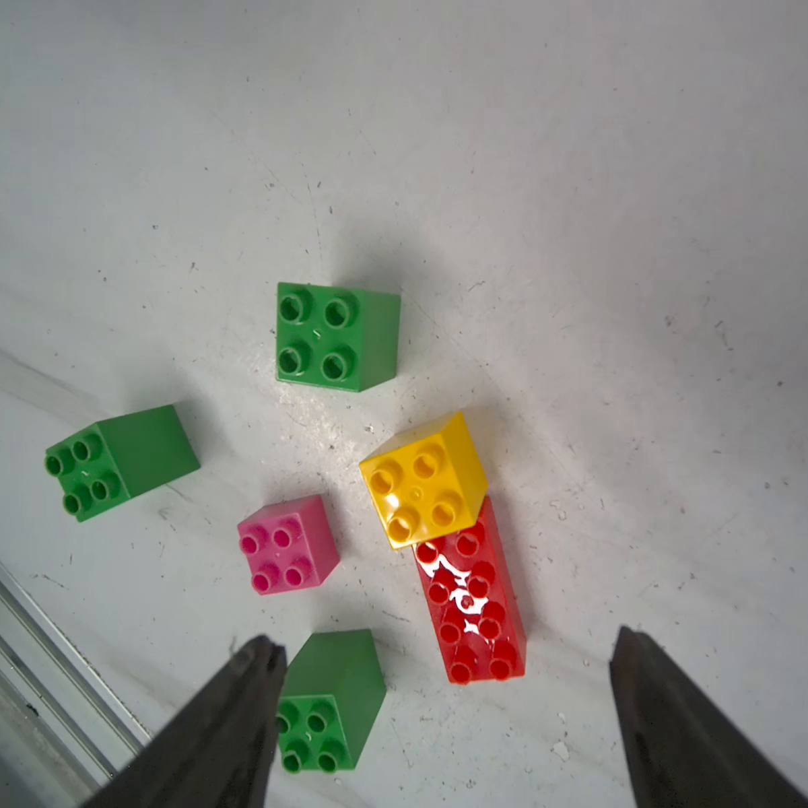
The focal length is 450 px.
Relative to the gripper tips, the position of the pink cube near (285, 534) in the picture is higher.
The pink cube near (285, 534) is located 12 centimetres from the end effector's fingertips.
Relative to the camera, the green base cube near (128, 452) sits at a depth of 18 centimetres.
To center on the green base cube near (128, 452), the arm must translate left.
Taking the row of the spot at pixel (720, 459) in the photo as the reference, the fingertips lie below it.
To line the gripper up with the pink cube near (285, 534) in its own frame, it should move 7 centimetres left and 4 centimetres down.
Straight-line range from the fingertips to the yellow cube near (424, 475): 6 centimetres.
